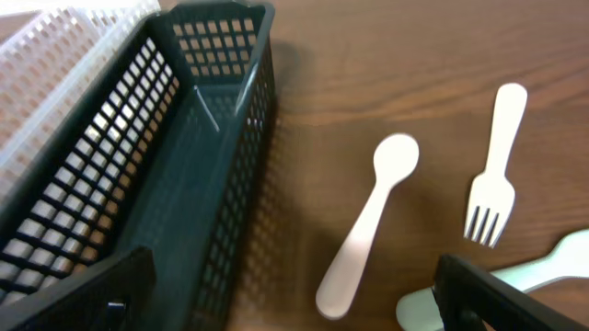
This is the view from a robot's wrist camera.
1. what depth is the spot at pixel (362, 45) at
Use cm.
34.1 centimeters
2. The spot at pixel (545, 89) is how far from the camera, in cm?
26.6 centimeters
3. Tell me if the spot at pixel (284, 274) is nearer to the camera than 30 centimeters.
Yes
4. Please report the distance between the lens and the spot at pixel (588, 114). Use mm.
244 millimeters
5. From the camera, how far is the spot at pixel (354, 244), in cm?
21.4 centimeters
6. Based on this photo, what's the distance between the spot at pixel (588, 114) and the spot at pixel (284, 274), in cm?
27.8 centimeters
